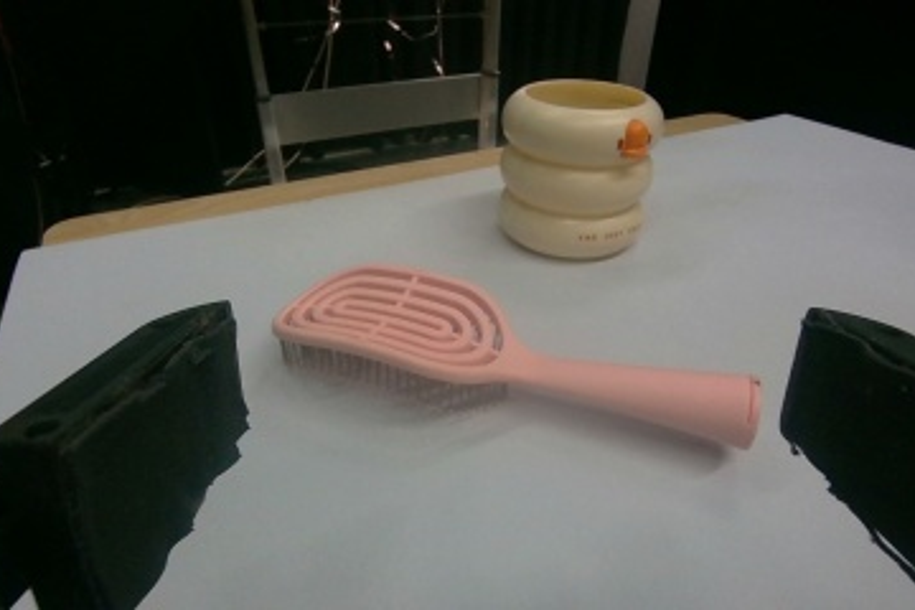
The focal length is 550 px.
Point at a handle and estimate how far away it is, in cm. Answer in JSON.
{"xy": [700, 402], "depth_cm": 22.3}
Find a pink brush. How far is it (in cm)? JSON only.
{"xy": [397, 326], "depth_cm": 25.8}
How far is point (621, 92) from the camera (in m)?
0.371
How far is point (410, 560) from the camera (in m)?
0.197
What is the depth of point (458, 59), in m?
1.997
